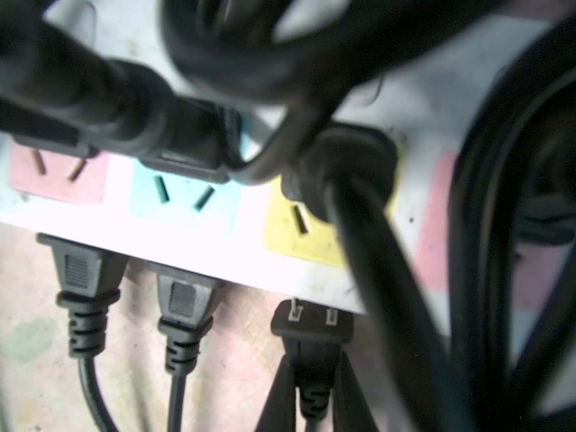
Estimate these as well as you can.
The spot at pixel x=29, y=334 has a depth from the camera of 12.8 cm.
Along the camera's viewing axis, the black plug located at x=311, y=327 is 7.8 cm out.
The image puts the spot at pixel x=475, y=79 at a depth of 6.4 cm.
